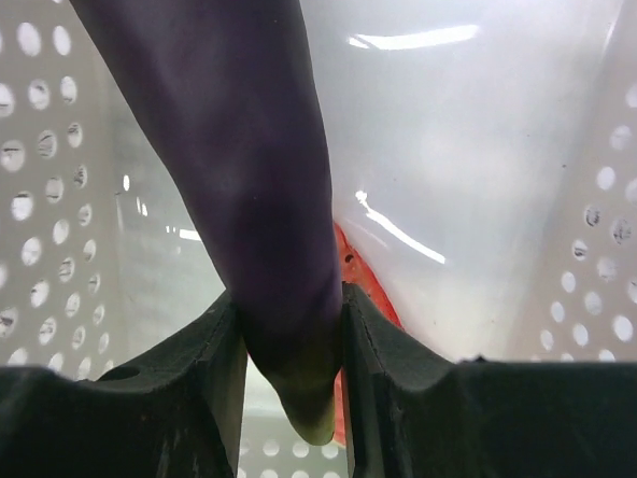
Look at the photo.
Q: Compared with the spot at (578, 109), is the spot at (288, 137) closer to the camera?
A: yes
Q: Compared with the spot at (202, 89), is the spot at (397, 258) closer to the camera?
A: no
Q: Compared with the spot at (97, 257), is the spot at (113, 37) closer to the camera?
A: yes
